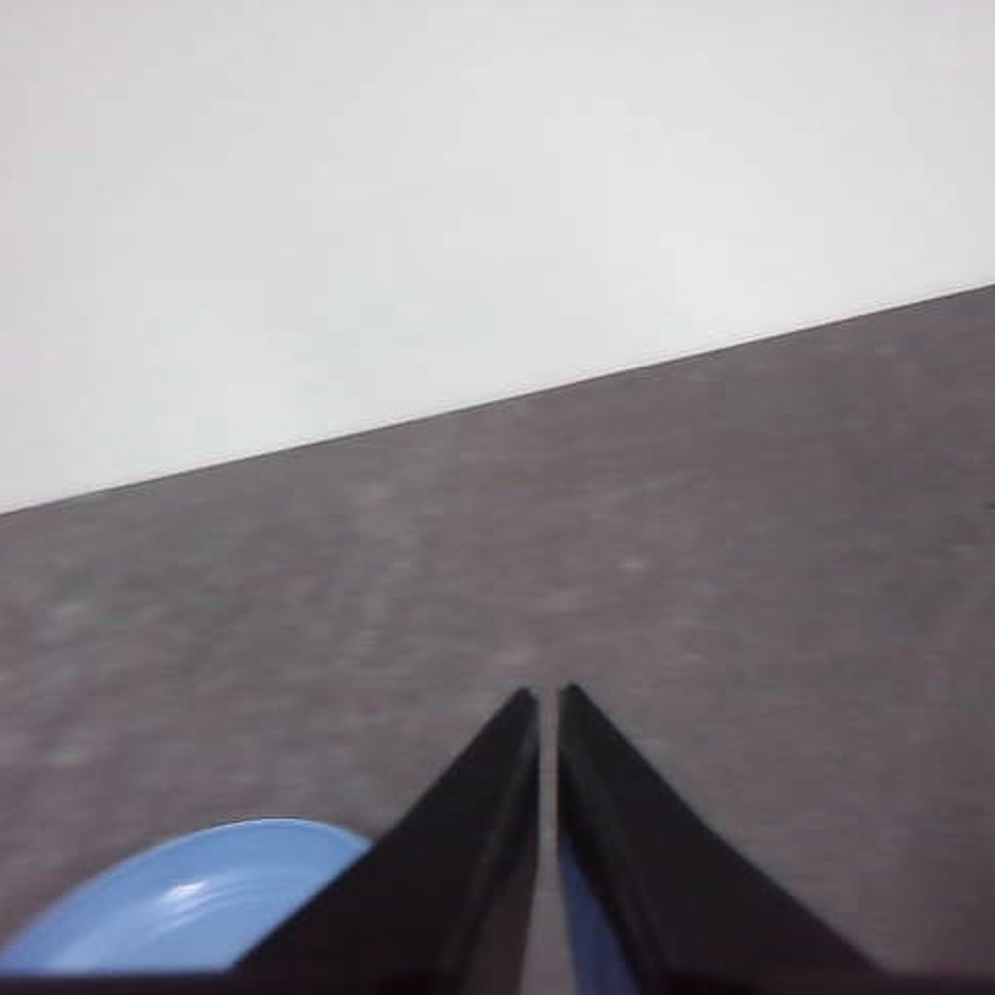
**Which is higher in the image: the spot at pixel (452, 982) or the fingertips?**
the fingertips

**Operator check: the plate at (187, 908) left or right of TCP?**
left

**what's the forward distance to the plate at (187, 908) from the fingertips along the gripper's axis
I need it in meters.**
about 0.190 meters

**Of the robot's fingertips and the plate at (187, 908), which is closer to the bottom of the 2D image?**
the plate at (187, 908)

